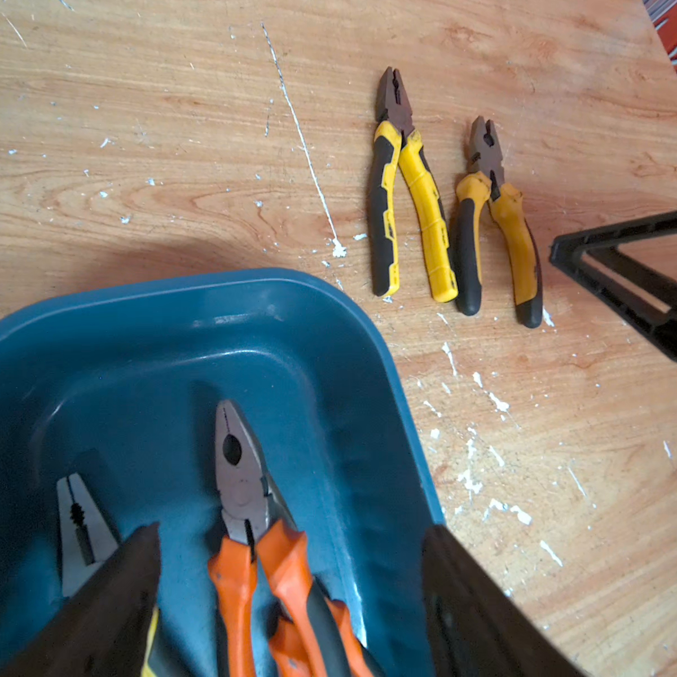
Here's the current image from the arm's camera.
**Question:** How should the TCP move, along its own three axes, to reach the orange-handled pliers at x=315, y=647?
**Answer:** Right by 0.5 inches, then down by 3.3 inches, then forward by 0.7 inches

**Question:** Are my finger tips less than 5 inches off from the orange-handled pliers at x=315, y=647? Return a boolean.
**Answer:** True

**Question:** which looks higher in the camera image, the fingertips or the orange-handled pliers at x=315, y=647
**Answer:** The fingertips

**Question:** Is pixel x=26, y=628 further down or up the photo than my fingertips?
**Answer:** Down

